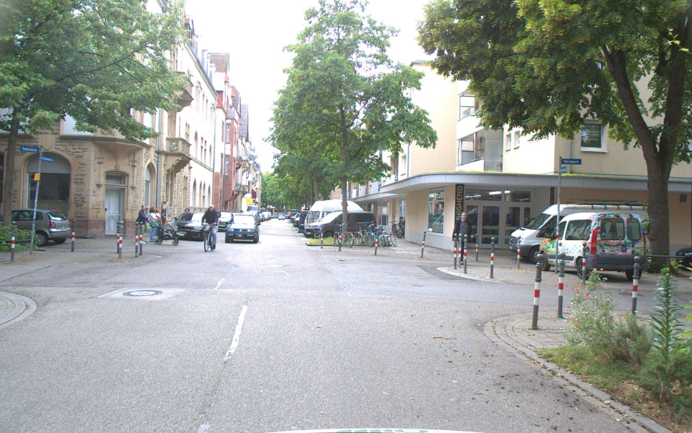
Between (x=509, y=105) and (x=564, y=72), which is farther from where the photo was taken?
(x=509, y=105)

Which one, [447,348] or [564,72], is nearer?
[447,348]

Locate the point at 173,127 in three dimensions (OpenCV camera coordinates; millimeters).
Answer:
(-10972, -5001, 35770)

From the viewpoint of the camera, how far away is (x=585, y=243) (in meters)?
15.6

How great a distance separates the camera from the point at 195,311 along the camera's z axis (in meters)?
8.79

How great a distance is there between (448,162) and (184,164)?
61.1 feet

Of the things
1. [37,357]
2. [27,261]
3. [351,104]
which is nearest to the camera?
[37,357]

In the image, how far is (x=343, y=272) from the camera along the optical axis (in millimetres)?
15030

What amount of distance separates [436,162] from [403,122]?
511 inches

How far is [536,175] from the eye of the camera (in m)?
24.9

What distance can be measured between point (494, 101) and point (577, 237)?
4570mm

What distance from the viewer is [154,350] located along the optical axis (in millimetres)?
6311

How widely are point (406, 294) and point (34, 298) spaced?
6669 millimetres

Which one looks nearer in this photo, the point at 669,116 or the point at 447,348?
the point at 447,348

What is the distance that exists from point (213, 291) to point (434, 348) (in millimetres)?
5598

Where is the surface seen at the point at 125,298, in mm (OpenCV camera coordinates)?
(-3899, 1408, 10026)

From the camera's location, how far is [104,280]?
12.3 metres

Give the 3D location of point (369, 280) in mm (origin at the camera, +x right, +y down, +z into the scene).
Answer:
(402, 1473, 13279)

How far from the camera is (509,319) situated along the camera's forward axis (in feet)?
30.1

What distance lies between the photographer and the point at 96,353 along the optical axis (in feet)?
20.2

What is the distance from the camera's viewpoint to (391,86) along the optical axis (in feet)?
98.9

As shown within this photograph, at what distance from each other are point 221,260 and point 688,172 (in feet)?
73.0

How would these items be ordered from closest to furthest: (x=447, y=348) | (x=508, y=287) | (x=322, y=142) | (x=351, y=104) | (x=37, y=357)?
(x=37, y=357) < (x=447, y=348) < (x=508, y=287) < (x=351, y=104) < (x=322, y=142)
